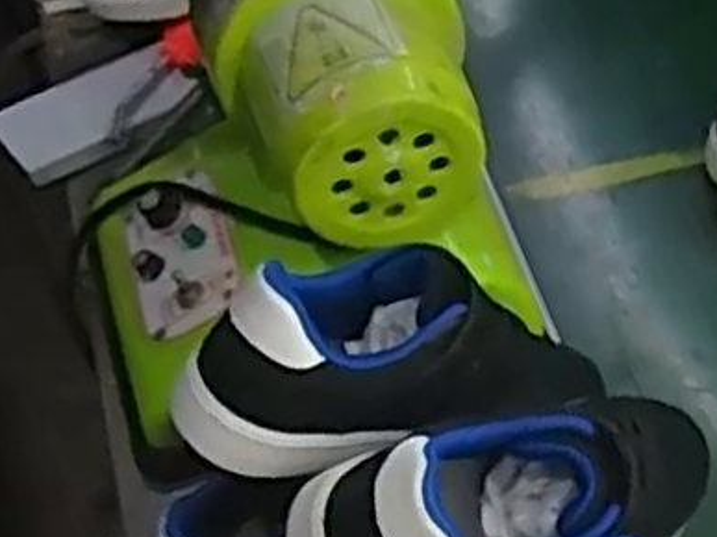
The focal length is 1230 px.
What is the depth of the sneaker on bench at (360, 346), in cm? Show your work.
Edges: (184, 445), (563, 343)
Real size ≈ 17.4 cm
Apparent size = √((563 − 184)² + (445 − 343)²) = 392 px
Depth = focal length × real size / apparent size = 1230 × 17.4 / 392 = 54.6 cm
